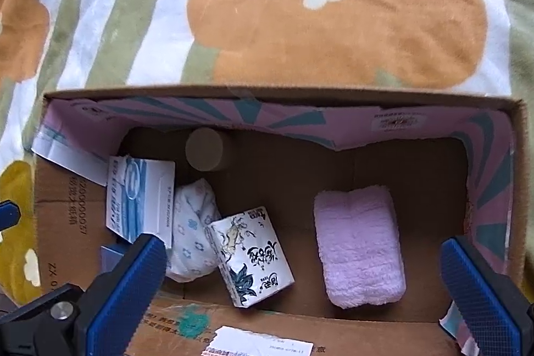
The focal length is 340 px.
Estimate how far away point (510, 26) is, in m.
0.208
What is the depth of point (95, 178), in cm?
23.8
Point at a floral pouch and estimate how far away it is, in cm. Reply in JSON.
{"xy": [193, 228], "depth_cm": 21.7}
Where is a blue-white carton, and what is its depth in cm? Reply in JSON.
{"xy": [141, 190], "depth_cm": 20.8}
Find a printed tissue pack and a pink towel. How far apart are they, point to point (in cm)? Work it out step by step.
Printed tissue pack: pixel (251, 256), depth ≈ 20.3 cm
Pink towel: pixel (361, 245), depth ≈ 19.3 cm
Offset in the image plane ≈ 6.8 cm
Depth offset = 20.3 - 19.3 = 1.0 cm
Total distance = √(offset in the image plane² + depth offset²) = √(6.8² + 1.0²) = 6.9 cm
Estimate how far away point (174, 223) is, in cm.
21.9
